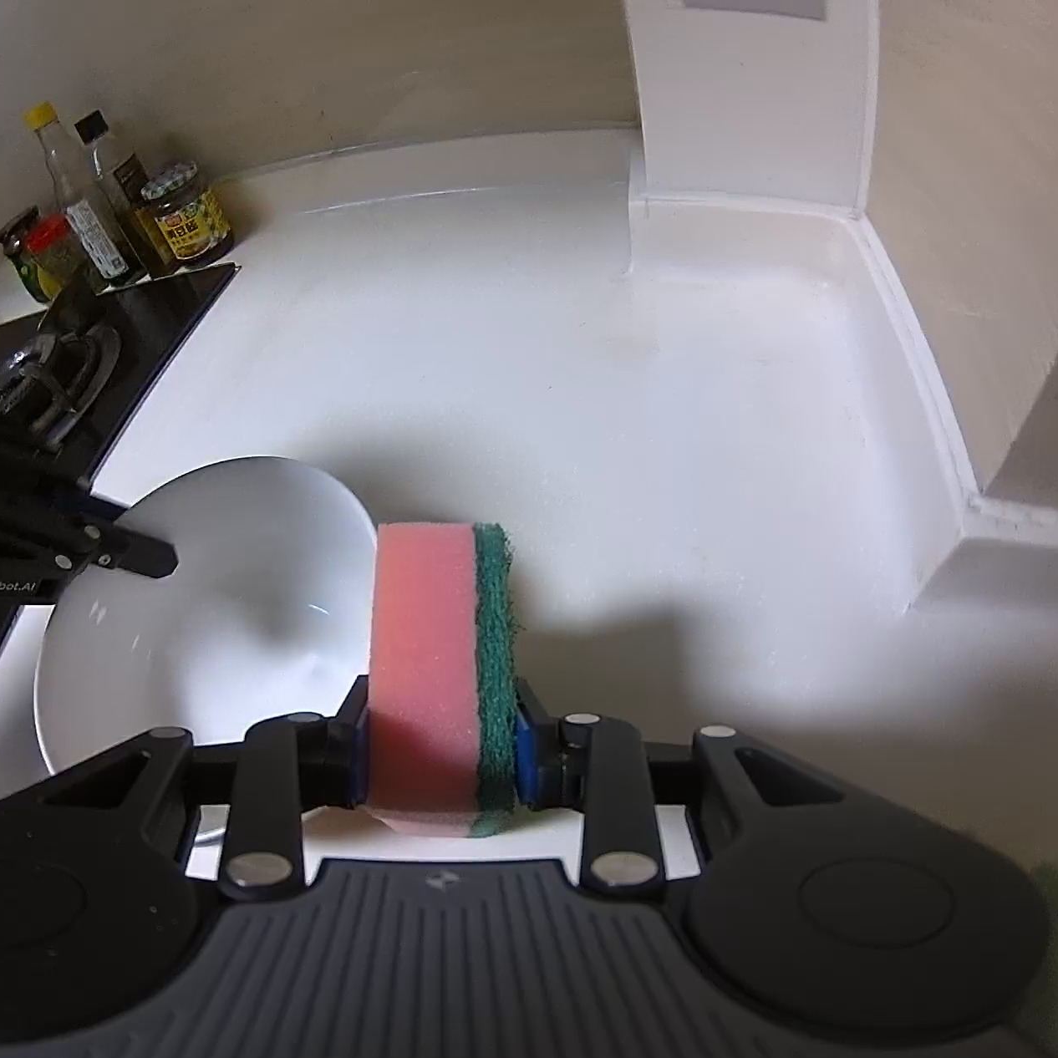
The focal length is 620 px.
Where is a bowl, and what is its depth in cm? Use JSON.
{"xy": [256, 628], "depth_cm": 24.3}
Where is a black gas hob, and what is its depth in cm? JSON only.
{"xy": [155, 318], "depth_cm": 51.0}
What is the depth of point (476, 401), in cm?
34.9
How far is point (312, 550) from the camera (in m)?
0.222
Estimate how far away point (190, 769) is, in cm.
8.2
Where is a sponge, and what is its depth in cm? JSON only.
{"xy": [442, 628], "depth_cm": 12.4}
